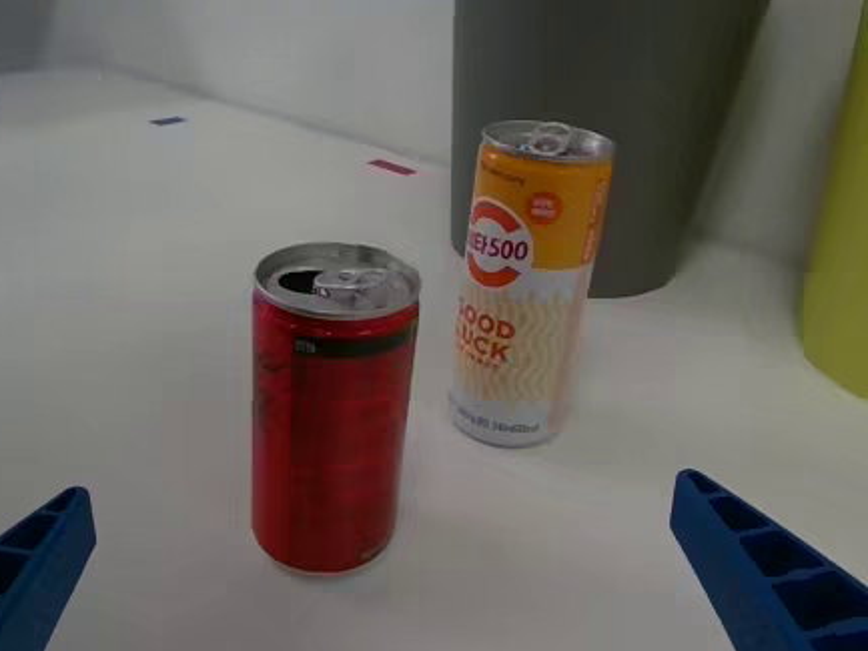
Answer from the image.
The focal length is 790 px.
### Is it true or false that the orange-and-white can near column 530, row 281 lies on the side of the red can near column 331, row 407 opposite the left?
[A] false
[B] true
[B]

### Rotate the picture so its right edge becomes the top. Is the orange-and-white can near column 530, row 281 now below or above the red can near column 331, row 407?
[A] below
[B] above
[B]

